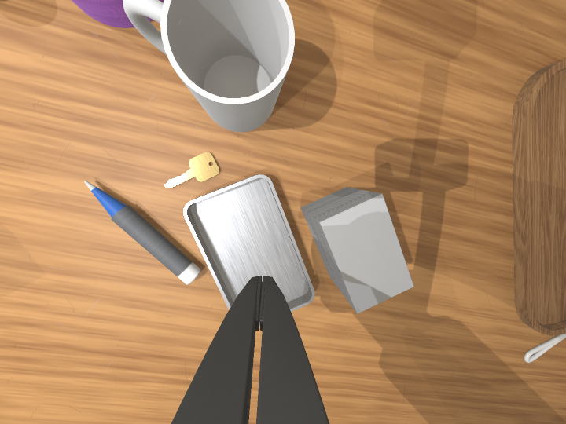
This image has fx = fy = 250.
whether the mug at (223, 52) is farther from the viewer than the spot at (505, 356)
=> no
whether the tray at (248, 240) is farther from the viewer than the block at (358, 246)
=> yes
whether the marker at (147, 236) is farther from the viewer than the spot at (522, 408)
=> no
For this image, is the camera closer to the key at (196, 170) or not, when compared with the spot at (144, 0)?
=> no
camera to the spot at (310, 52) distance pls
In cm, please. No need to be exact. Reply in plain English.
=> From where the picture was taken, the spot at (310, 52) is about 23 centimeters away.
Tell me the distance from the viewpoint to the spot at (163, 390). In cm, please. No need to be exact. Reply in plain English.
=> From where the picture was taken, the spot at (163, 390) is about 26 centimeters away.
